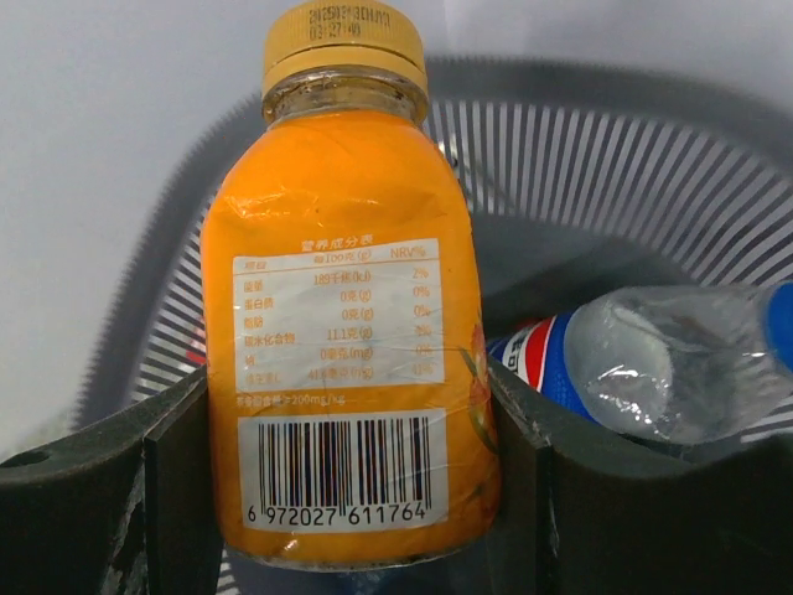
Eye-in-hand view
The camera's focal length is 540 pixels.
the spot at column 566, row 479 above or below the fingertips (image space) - below
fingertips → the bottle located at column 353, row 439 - 52 millimetres
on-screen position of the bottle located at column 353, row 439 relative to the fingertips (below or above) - below
